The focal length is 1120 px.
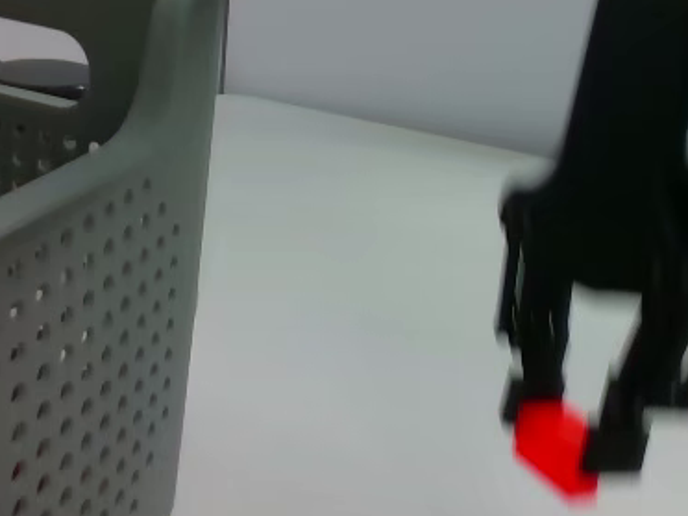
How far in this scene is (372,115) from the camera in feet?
2.92

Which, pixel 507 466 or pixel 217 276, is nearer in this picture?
pixel 507 466

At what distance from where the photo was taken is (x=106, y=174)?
0.26 m

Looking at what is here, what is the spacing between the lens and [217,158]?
0.76 m

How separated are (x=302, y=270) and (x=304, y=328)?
0.07 m

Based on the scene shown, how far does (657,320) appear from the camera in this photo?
0.31 m

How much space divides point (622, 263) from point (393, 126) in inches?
22.50

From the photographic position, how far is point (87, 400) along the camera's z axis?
0.982 ft

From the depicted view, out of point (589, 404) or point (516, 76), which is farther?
point (516, 76)

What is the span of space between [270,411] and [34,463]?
0.20 meters

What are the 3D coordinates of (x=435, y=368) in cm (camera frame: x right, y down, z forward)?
(4.2, 5.1, 51.8)

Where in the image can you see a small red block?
(553, 446)

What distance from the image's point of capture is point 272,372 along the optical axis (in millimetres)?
503

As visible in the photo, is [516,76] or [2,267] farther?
[516,76]

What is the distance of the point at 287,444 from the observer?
450mm

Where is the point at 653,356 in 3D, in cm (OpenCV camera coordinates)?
(8.6, 2.7, 31.4)

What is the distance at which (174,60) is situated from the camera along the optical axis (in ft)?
0.93

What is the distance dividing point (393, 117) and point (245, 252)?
11.94 inches
